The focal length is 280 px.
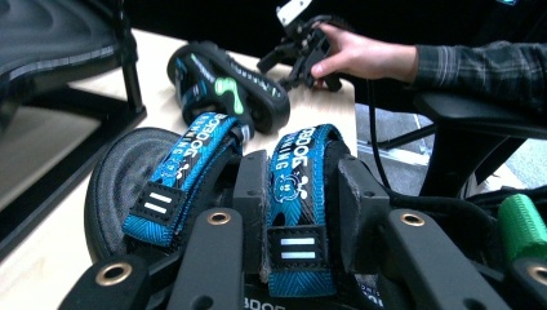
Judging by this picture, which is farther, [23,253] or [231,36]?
[231,36]

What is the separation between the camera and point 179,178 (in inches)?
3.78

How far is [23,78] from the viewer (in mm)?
206

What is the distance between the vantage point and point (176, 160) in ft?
0.346

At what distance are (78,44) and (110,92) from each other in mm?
146

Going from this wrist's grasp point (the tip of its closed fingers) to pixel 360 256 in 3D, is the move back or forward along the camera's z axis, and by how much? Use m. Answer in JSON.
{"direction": "back", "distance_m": 0.036}

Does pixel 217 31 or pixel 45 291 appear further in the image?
pixel 217 31

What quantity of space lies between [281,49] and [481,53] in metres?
0.307

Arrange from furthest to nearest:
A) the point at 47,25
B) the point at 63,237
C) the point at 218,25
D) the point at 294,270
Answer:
the point at 218,25, the point at 47,25, the point at 63,237, the point at 294,270

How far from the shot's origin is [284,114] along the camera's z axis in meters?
0.348

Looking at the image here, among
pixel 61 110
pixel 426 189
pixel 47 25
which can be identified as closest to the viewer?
pixel 47 25

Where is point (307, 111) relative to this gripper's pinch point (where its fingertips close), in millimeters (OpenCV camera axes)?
(45, -77, 334)

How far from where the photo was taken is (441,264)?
0.055 meters

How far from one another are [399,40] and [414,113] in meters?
0.391

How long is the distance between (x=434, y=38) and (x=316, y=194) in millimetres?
1398

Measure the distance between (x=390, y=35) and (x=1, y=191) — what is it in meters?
1.334

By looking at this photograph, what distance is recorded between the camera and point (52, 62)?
0.747ft

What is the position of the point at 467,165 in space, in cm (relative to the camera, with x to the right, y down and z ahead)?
(32.6, 1.8, 46.7)

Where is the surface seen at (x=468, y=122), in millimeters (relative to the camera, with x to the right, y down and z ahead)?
(271, -46, 386)

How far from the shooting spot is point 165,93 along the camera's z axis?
1.368 feet

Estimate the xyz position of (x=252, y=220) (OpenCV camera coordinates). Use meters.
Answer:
(-0.006, 0.018, 0.079)

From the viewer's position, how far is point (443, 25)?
1164 mm

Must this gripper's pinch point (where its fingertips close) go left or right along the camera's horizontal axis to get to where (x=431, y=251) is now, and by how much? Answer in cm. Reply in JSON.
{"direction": "right", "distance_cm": 2.3}

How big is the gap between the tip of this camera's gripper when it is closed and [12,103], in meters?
0.216

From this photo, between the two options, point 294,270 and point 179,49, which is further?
point 179,49

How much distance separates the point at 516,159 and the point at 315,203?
6.453 feet

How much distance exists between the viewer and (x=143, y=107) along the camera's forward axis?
0.370m
